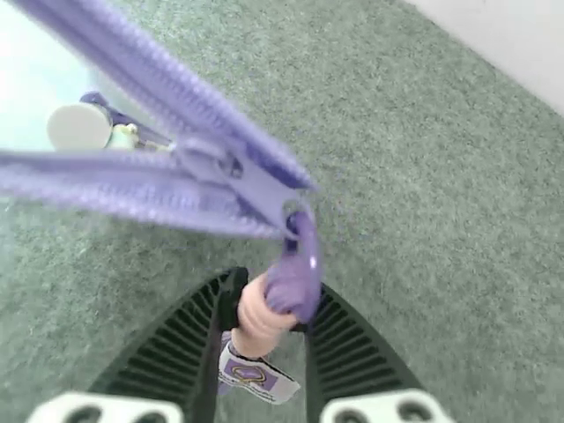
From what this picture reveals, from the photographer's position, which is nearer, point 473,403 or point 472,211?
point 473,403

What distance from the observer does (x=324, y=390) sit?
3.24 inches

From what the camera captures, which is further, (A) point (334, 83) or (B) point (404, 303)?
(A) point (334, 83)

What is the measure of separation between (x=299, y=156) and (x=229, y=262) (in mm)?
93

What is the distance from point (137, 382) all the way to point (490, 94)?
0.359 m

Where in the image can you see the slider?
[225,167]

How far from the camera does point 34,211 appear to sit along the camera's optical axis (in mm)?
247

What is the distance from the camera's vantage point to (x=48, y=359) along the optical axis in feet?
0.710

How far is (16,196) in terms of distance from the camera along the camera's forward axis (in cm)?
24.9

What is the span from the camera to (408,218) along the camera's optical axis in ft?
0.924

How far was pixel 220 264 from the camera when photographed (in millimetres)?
249

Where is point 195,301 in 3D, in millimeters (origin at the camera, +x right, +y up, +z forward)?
(-26, -25, 110)

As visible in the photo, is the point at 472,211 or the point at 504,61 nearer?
the point at 472,211

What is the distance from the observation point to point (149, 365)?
0.278ft

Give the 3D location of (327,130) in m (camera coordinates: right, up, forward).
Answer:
(0.029, 0.062, 0.303)

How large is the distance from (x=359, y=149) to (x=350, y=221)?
6.1cm

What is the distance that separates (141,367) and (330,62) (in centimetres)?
30.1

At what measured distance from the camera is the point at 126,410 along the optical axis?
2.78 inches
